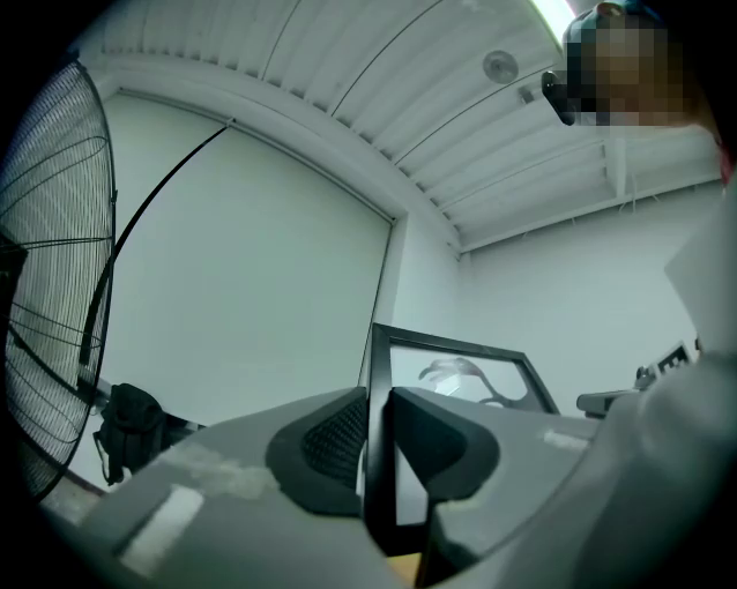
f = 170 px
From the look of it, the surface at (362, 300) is 1301 millimeters from the camera.
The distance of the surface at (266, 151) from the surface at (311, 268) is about 1037 millimeters.
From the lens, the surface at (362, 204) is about 1490 millimeters away.
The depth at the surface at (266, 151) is 1024 millimeters.
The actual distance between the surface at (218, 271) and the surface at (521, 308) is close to 2348 millimeters.
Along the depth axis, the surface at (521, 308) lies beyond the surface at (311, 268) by 218 millimeters.
